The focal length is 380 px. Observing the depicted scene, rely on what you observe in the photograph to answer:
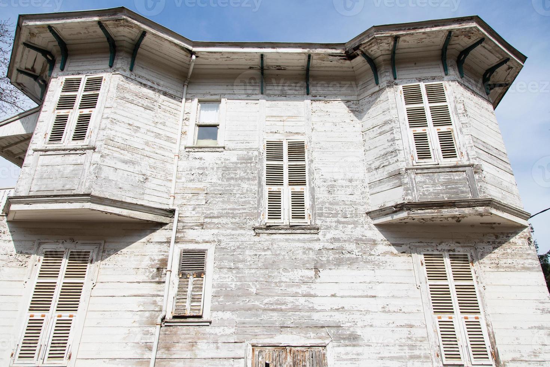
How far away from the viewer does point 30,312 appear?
7523 mm

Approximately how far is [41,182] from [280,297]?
18.5ft

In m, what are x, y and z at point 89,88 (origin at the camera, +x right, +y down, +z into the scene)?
(-4.62, -2.37, 9.47)

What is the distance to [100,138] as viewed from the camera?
338 inches

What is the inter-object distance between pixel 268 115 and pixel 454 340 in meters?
6.72

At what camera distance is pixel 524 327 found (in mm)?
7645

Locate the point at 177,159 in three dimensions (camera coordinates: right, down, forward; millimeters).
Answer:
(-2395, -593, 9312)

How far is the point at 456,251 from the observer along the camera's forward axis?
27.5 ft

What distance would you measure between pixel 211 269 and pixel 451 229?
544cm

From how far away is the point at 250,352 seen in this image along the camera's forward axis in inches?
293

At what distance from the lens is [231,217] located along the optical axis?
345 inches

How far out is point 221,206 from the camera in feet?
29.2

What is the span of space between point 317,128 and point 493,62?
17.2 feet

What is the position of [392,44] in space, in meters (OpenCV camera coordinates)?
(3.03, -3.58, 9.79)

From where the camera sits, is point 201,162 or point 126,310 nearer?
point 126,310

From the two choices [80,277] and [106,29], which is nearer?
[80,277]

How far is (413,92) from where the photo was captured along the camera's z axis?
9789mm

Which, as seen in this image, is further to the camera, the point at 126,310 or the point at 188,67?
the point at 188,67

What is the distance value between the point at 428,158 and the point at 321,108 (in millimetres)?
3071

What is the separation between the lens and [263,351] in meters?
7.48

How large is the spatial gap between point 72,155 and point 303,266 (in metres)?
5.67
